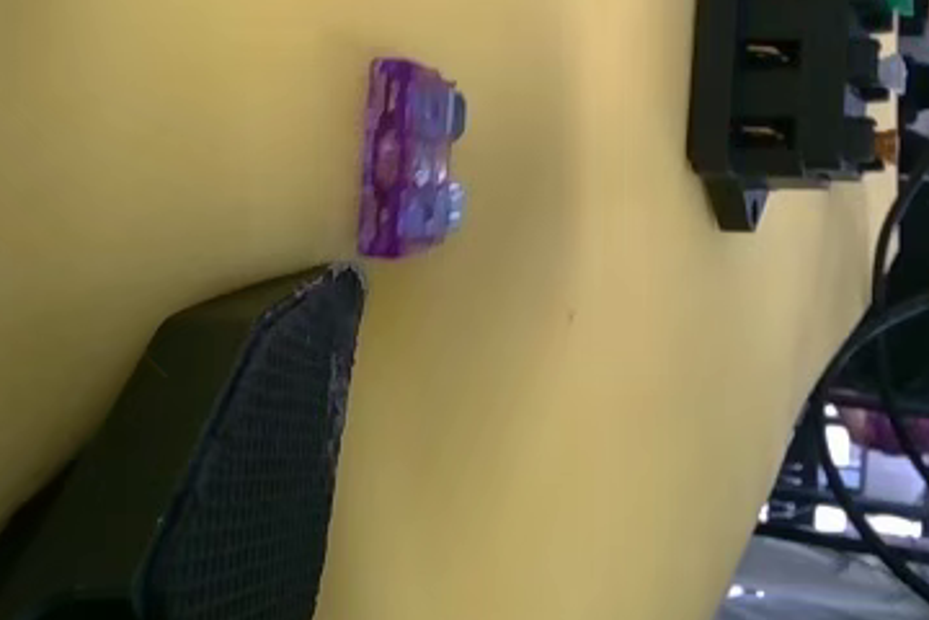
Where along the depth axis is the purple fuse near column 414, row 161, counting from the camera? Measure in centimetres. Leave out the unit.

10.2

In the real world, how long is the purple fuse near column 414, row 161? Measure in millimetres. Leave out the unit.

19

